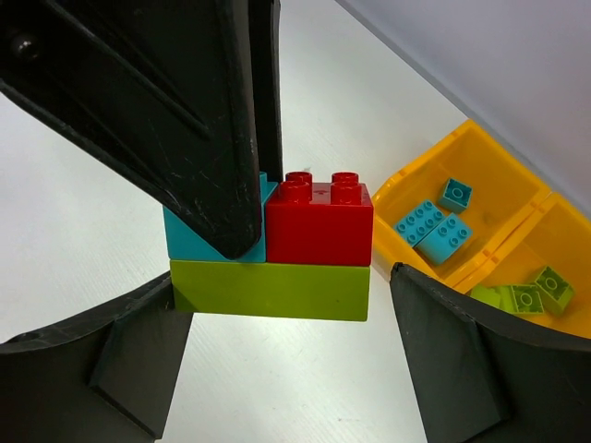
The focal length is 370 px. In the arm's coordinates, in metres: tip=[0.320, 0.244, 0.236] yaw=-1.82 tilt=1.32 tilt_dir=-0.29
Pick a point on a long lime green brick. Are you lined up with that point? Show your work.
Long lime green brick: at (272, 289)
Spot straight below the gripper: (292, 270)
Error right in the picture ≈ -0.010 m
Error up in the picture ≈ -0.017 m
Picture right, in the arm's axes = (cos(yaw), sin(yaw)) = (cos(-1.82), sin(-1.82)) = (-0.247, -0.969)
Picture up, in the arm's axes = (-sin(yaw), cos(yaw)) = (0.969, -0.247)
Move = error right × picture right + error up × picture up = -0.010 × (-0.247, -0.969) + (-0.017) × (0.969, -0.247) = (-0.014, 0.014) m
Goal = tip + move = (0.320, 0.244) + (-0.014, 0.014) = (0.306, 0.258) m
Length of the move = √((-0.014)² + 0.014²) = 0.01980 m
Lined up (within 0.02 m)? 0.01980 < 0.02, so yes
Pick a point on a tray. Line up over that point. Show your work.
Tray: at (480, 149)
Spot straight below the gripper: (292, 270)
Error right in the picture ≈ 0.237 m
Error up in the picture ≈ 0.209 m
Picture right, in the arm's axes = (cos(yaw), sin(yaw)) = (cos(-1.82), sin(-1.82)) = (-0.247, -0.969)
Picture up, in the arm's axes = (-sin(yaw), cos(yaw)) = (0.969, -0.247)
Move = error right × picture right + error up × picture up = 0.237 × (-0.247, -0.969) + 0.209 × (0.969, -0.247) = (0.144, -0.281) m
Goal = tip + move = (0.320, 0.244) + (0.144, -0.281) = (0.464, -0.037) m
Length of the move = √(0.144² + (-0.281)²) = 0.316 m
Lined up already (within 0.02 m)? 0.316 ≥ 0.02, so no
